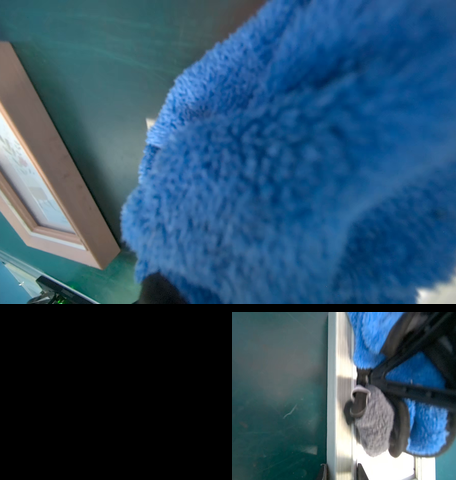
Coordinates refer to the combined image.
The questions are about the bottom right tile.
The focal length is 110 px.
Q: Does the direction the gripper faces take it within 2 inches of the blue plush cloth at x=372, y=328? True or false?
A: False
